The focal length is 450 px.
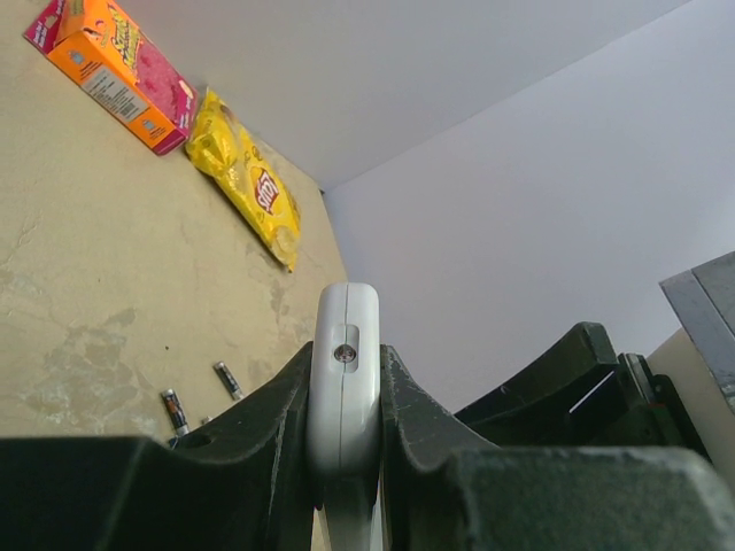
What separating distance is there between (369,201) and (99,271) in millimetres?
668

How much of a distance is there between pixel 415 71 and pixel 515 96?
0.261 metres

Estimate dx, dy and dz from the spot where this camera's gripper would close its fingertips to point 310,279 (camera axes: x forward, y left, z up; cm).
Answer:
(58.6, 9.7, 2.4)

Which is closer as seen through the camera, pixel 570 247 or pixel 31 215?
pixel 31 215

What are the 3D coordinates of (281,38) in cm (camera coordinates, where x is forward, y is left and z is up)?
(61.1, 12.8, 33.1)

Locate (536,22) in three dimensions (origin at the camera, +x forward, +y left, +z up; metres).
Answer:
(0.741, -0.271, 0.430)

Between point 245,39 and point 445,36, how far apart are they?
0.313 m

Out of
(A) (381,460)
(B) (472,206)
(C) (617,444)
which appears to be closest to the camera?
(A) (381,460)

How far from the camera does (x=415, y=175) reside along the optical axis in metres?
0.947

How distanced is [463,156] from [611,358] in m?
0.801

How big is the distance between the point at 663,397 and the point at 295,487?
0.458 ft

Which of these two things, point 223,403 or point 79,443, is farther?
point 223,403

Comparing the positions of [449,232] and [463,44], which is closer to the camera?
[463,44]

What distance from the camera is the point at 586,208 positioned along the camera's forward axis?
80.3 cm

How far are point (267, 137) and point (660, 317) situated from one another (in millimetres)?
729

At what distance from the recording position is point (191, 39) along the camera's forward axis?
56.9 cm

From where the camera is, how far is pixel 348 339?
0.111 metres

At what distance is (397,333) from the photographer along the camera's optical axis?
34.75 inches

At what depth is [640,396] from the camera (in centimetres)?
16.6

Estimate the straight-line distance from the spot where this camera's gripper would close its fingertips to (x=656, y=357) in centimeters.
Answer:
11.9

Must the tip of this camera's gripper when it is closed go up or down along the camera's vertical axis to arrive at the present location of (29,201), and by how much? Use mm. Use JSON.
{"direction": "up", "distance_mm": 82}

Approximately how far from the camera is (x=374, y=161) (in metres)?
0.961

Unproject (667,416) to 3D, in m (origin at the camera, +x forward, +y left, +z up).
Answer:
(0.155, -0.103, -0.048)

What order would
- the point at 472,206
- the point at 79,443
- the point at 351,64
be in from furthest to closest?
the point at 472,206 > the point at 351,64 > the point at 79,443

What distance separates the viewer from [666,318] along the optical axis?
2.361 ft

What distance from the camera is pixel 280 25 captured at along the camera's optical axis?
1.948 ft

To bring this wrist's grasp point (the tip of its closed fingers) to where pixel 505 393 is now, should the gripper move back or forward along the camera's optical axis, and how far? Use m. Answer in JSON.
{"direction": "forward", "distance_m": 0.050}
